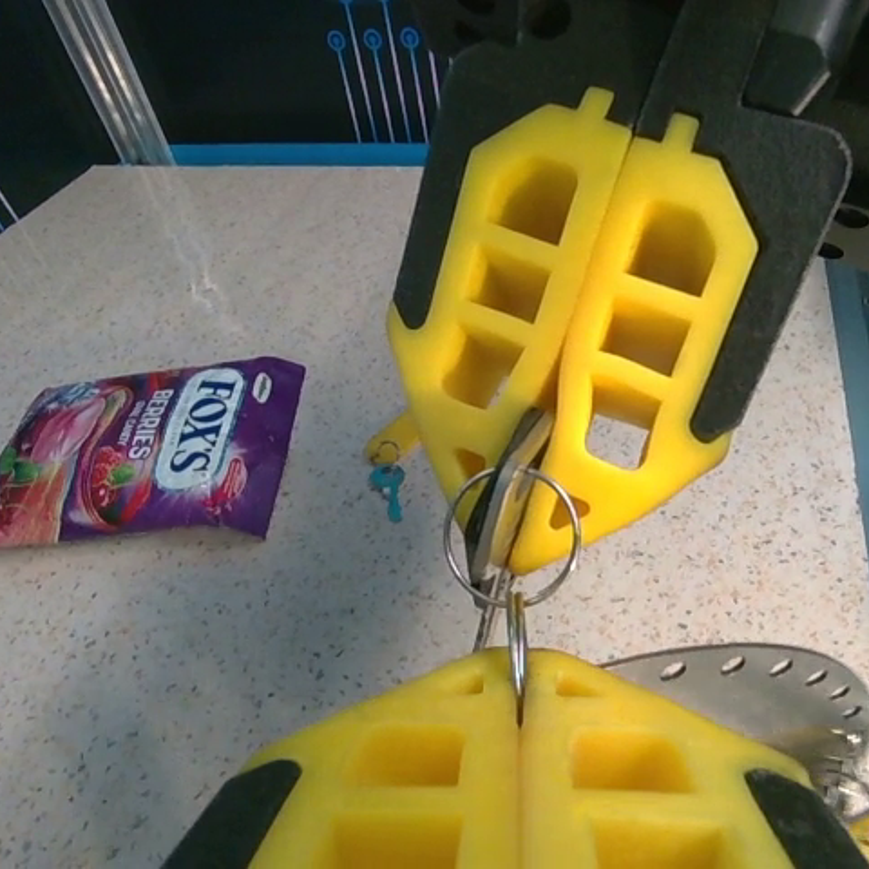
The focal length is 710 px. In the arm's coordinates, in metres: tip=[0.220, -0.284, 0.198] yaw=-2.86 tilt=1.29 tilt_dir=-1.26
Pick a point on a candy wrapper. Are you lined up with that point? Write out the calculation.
Candy wrapper: pixel (133, 444)
Spot straight below the gripper: below the image
Error right in the image: about -0.221 m
Error up in the image: about 0.215 m
Image right, in the arm's axes = (cos(yaw), sin(yaw)) = (cos(-2.86), sin(-2.86)) = (-0.961, -0.278)
Image up, in the arm's axes = (-sin(yaw), cos(yaw)) = (0.278, -0.961)
Move = error right * image right + error up * image up = -0.221 * (-0.961, -0.278) + 0.215 * (0.278, -0.961) = (0.272, -0.145) m
New position = tip + move = (0.220, -0.284) + (0.272, -0.145) = (0.492, -0.429) m
Distance to move = sqrt(0.272^2 + (-0.145)^2) = 0.308 m
Lined up (within 0.02 m)? 0.308 >= 0.02, so no
